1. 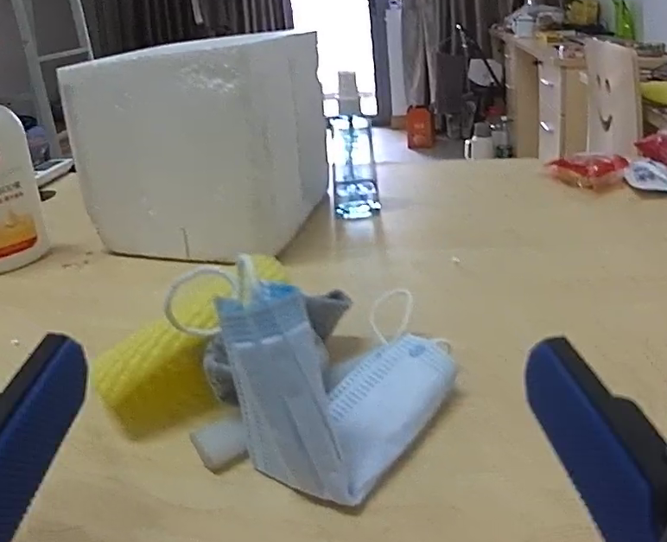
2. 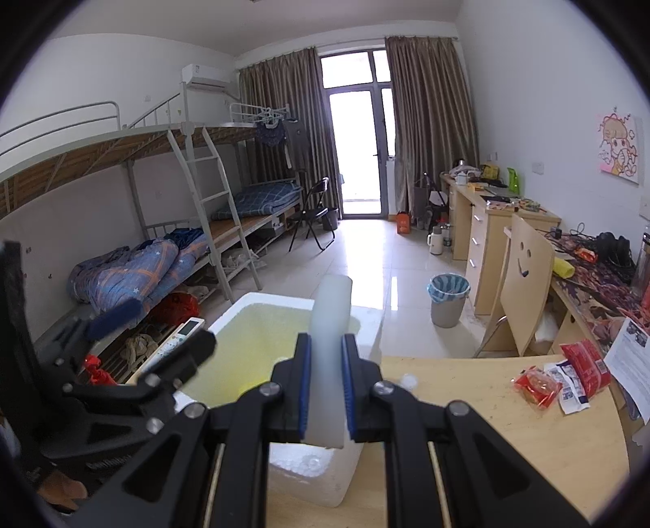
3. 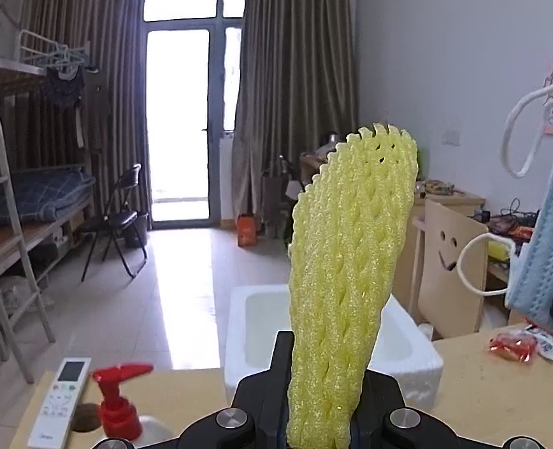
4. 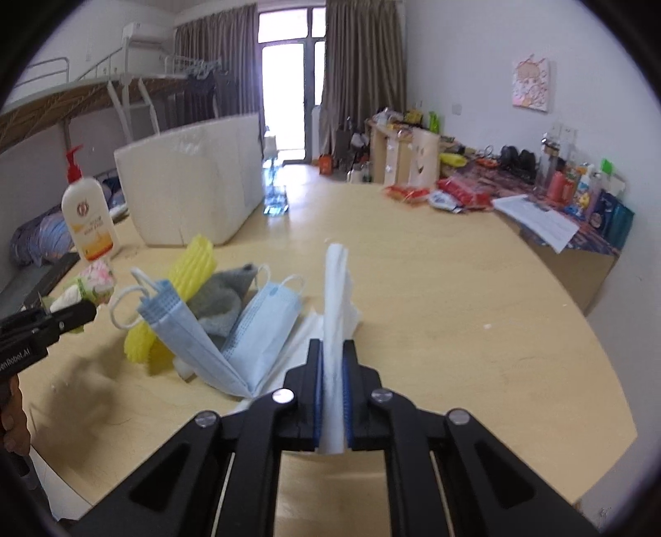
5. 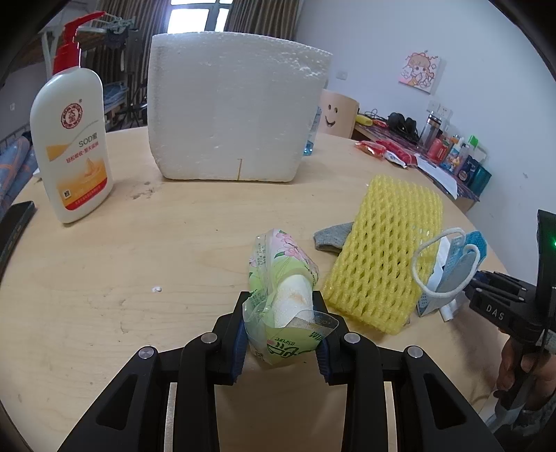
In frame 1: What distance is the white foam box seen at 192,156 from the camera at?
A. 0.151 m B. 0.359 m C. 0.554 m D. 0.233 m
B.

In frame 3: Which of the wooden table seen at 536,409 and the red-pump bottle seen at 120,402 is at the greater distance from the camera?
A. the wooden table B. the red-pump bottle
A.

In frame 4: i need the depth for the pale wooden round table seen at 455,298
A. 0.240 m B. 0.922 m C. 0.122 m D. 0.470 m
A.

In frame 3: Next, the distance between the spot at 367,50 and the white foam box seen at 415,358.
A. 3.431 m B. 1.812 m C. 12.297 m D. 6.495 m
A.

